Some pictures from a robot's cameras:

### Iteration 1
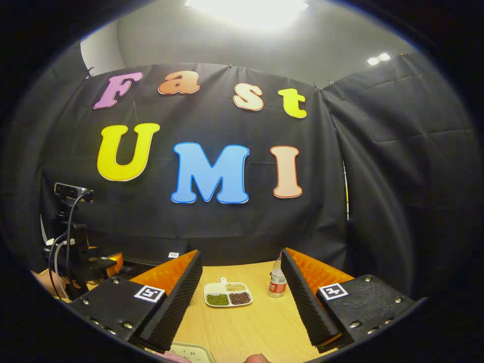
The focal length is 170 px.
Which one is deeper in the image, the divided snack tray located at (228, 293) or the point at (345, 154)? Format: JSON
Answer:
{"value": "point at (345, 154)"}
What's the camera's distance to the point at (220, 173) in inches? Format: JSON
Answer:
{"value_in": 27.0}
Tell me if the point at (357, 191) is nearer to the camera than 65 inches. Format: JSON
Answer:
{"value": true}

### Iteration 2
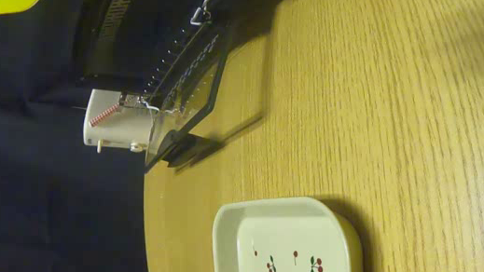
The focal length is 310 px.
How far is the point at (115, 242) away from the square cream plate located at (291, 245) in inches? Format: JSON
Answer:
{"value_in": 35.0}
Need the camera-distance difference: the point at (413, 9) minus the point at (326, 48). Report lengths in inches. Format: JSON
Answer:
{"value_in": -2.1}
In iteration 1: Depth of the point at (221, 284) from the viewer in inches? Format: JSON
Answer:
{"value_in": 18.3}
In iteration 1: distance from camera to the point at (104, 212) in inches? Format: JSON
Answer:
{"value_in": 20.1}
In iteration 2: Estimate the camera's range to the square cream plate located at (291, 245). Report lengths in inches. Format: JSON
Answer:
{"value_in": 6.5}
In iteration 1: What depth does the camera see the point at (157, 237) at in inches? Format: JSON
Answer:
{"value_in": 22.6}
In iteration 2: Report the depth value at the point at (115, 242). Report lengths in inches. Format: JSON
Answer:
{"value_in": 34.1}
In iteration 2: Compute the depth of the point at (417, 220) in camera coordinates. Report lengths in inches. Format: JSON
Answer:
{"value_in": 4.1}
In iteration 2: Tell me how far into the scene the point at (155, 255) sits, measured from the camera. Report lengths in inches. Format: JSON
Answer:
{"value_in": 20.3}
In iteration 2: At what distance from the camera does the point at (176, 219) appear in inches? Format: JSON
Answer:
{"value_in": 15.4}
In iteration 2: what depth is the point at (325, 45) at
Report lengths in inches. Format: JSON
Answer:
{"value_in": 7.5}
